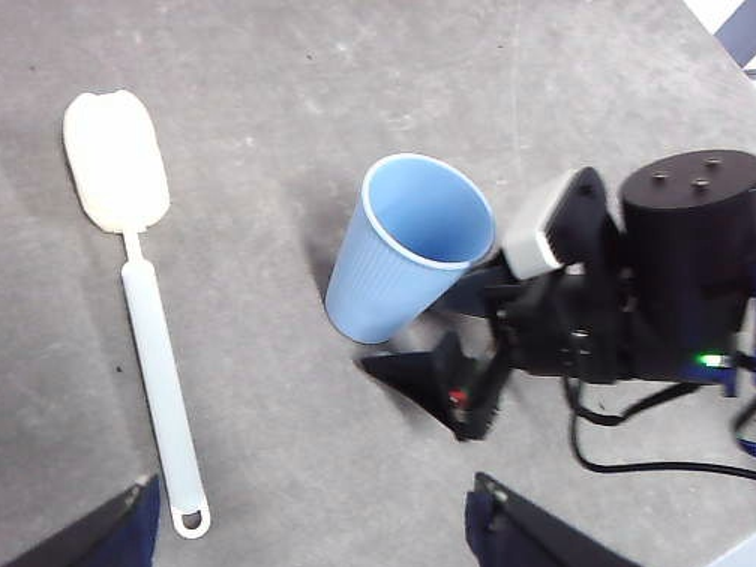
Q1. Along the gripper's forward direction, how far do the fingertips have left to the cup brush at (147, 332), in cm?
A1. 25.8cm ahead.

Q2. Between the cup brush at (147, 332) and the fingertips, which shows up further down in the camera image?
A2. The fingertips are further down in the camera image.

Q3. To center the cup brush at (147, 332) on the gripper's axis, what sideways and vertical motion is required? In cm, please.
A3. Move the gripper 9.7cm left and 5.0cm down.

